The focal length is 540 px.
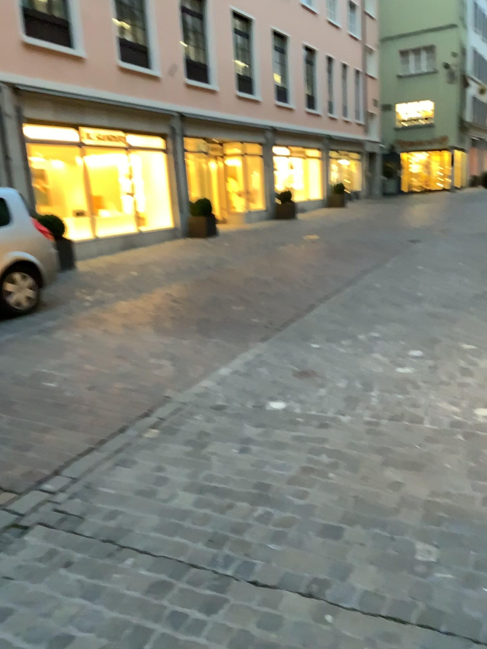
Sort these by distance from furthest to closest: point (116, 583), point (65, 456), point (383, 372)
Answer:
1. point (383, 372)
2. point (65, 456)
3. point (116, 583)

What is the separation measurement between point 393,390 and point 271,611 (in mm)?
1864

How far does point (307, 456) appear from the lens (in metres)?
2.66

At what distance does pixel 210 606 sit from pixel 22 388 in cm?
257

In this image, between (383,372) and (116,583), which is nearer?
(116,583)

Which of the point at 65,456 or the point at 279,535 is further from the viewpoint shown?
the point at 65,456

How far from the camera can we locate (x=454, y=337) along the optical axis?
13.6 feet

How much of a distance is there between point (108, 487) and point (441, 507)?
4.81 feet

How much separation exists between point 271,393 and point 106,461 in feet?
3.81

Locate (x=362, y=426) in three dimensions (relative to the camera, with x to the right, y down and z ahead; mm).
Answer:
(638, 545, 2910)

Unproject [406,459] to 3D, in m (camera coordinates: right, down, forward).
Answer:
(0.76, 0.63, 2.54)

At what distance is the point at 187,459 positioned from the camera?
2.75 m

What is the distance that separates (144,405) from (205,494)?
3.89 ft

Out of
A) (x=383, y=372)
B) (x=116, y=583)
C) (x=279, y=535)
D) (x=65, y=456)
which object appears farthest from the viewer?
(x=383, y=372)

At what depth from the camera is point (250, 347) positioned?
177 inches

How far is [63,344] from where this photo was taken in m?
4.74

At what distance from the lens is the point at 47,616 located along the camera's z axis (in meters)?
1.79

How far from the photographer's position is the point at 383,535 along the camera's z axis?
6.62 feet

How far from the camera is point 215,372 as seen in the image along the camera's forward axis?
398cm

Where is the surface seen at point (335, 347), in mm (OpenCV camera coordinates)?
(719, 183, 4277)

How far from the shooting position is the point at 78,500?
247cm

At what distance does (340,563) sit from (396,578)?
0.19 m
